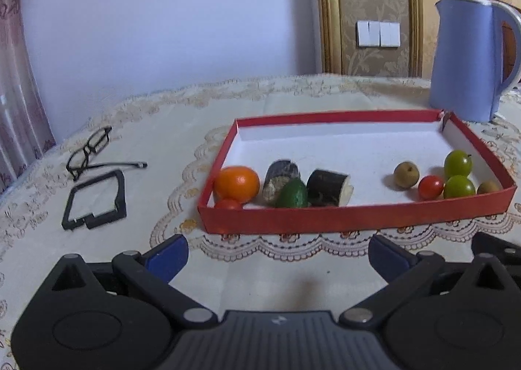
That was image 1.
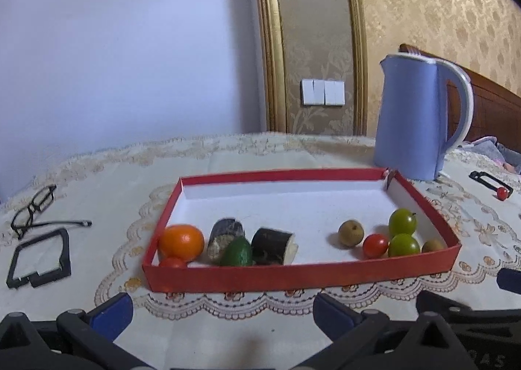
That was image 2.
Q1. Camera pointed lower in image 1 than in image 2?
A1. yes

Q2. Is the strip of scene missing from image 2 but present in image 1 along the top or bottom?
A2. bottom

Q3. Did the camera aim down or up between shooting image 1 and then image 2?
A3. up

